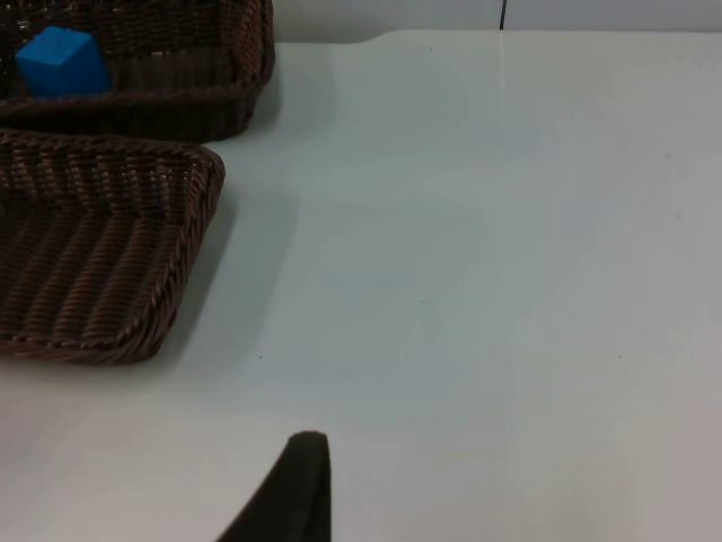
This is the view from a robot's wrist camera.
(1) Tell me how far into the scene point 141,364 sits, measured from the camera. [millimetres] A rough figure will do.
Solution: ~470 mm
(2) Camera distance of point 47,312 in millimetres? A rough figure will do.
Solution: ~486 mm
(3) am i right that point 280,183 is further from camera than point 676,400
(yes/no)
Solution: yes
(4) Estimate the distance from the camera to point 355,227. [millimetres] A rough figure will do.
Solution: ~547 mm
(5) Find the distance between point 47,312 and point 676,400. [millimetres] A rough figure will do.
Solution: ~424 mm
